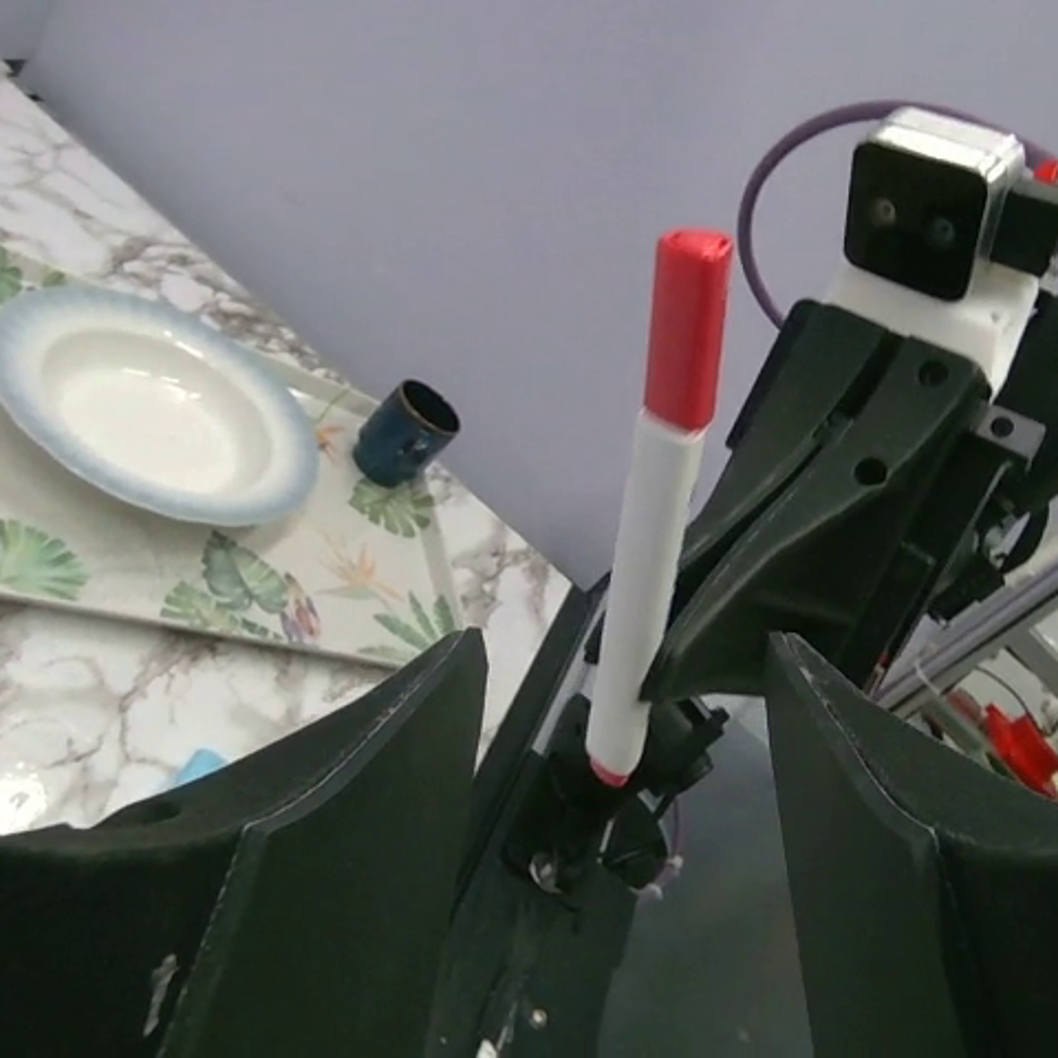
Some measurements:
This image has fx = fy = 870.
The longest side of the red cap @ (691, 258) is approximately 3 centimetres.
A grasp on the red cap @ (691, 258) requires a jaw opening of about 1 centimetre.
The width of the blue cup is 6 centimetres.
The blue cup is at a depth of 72 centimetres.
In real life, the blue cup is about 9 centimetres long.
